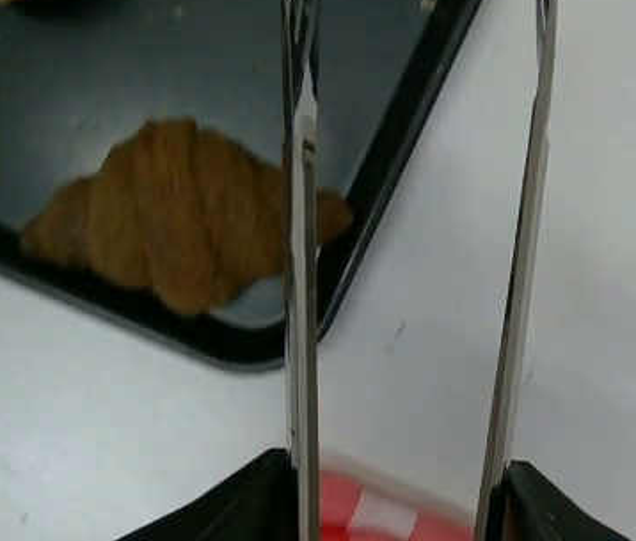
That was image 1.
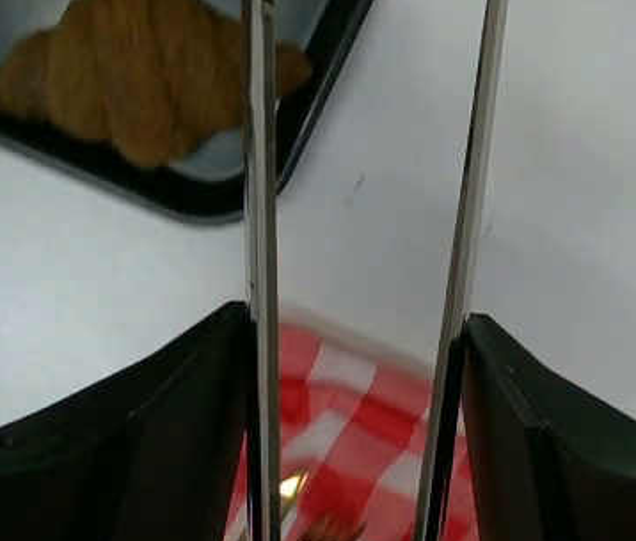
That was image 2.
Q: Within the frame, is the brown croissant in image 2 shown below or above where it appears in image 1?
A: above
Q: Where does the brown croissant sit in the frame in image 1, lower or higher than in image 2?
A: lower
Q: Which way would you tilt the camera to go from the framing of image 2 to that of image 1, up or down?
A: up
